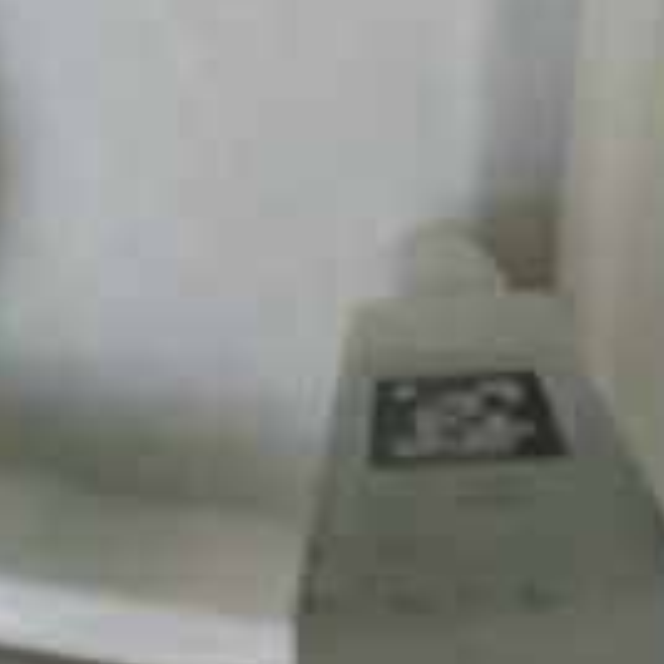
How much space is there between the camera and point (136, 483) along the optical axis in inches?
6.20

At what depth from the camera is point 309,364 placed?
152 millimetres

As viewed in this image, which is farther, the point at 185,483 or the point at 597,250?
the point at 185,483

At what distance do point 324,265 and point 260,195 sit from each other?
0.55 inches

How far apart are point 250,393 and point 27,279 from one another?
0.04 metres

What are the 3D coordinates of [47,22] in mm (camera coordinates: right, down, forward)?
(-50, -31, 147)

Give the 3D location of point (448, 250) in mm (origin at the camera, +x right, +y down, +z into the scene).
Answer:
(21, -9, 144)

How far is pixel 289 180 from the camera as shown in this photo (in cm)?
14.8

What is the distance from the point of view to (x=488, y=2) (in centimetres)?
14.2

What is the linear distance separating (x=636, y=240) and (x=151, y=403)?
9.1 cm

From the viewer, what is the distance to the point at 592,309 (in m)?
0.12

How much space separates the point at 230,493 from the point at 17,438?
0.132ft

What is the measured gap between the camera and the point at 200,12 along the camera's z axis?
0.477 ft

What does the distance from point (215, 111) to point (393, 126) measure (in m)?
0.03

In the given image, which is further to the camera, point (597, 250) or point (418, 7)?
point (418, 7)

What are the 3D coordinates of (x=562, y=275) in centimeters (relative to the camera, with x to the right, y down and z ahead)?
(4.2, -0.6, 13.9)

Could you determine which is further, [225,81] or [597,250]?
[225,81]

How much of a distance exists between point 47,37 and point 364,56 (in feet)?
0.18

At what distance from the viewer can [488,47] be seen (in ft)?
0.47

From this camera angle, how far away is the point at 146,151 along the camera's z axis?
14.9 centimetres

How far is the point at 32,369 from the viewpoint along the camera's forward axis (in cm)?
15.6
